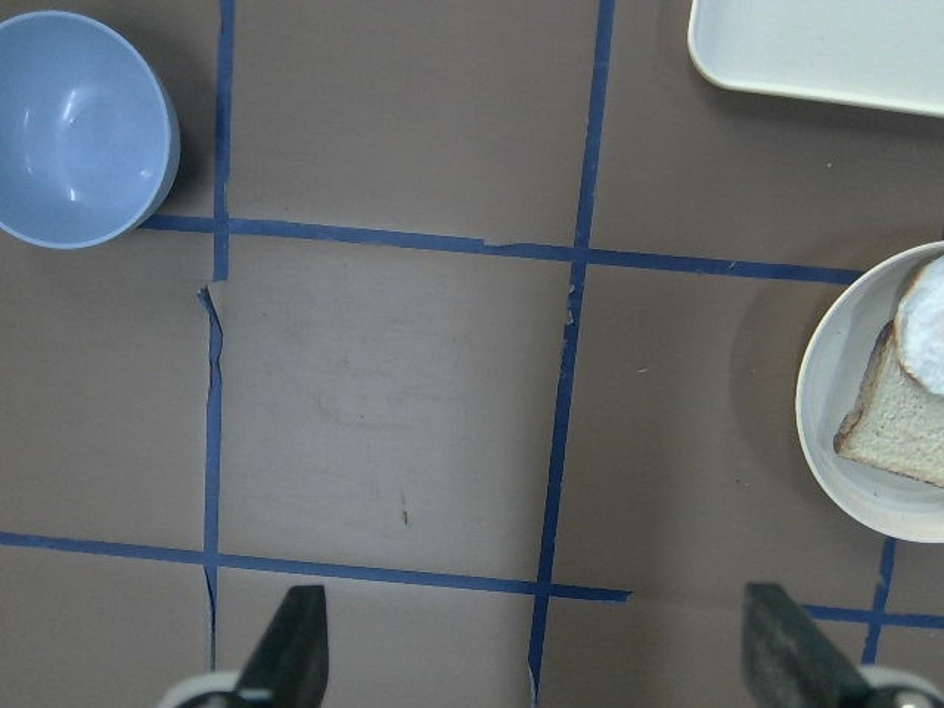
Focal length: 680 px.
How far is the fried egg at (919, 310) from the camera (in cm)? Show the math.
Actual size ≈ 7.0 cm
Opposite edges: (919, 272), (919, 382)
Size in pixels = 382 - 272 = 110 px
Distance from the camera = focal length × actual size / size in pixels = 680 × 7.0 / 110 = 43.3 cm
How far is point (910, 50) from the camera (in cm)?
42.8
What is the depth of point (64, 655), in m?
0.504
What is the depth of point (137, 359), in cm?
46.9
